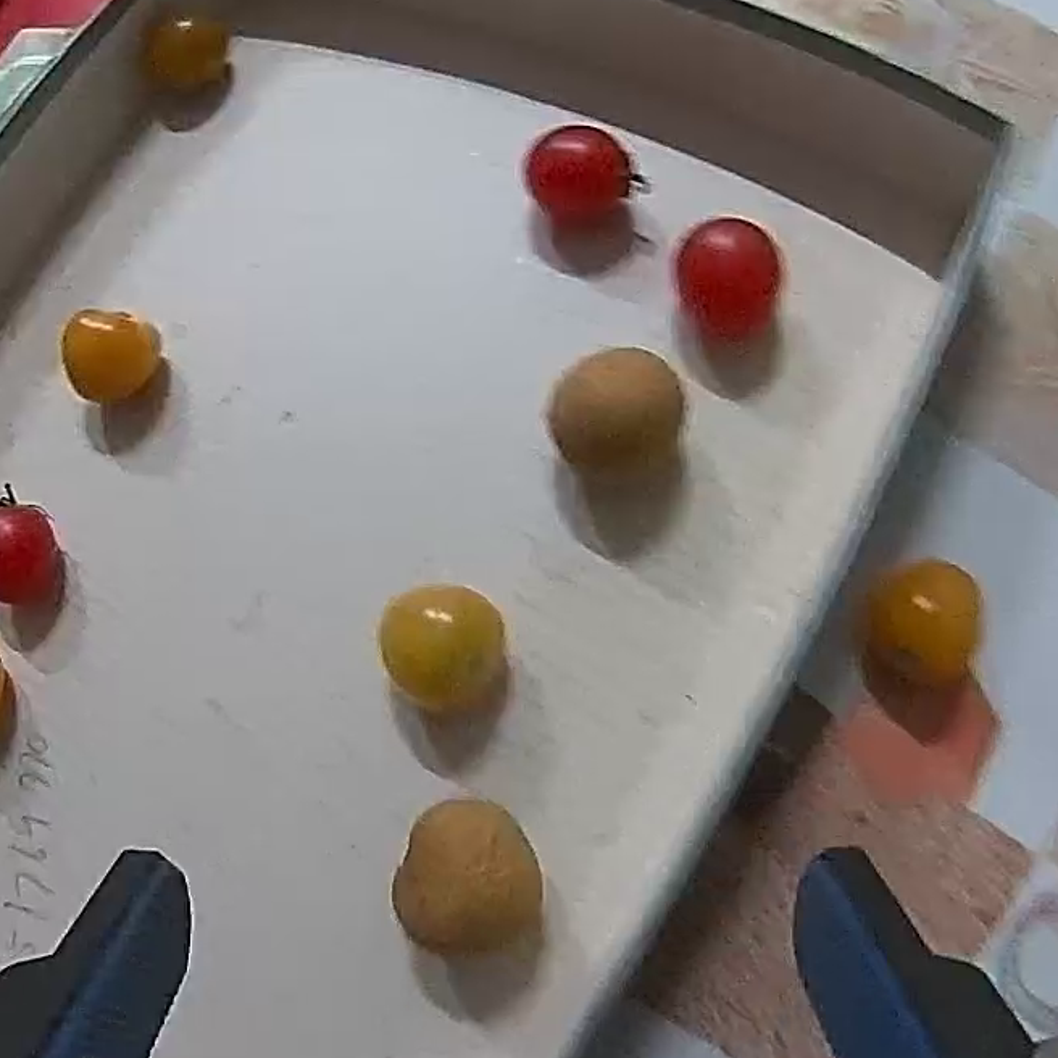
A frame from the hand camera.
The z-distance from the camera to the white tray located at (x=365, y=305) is 21 cm.
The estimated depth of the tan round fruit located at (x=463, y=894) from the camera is 16 cm.
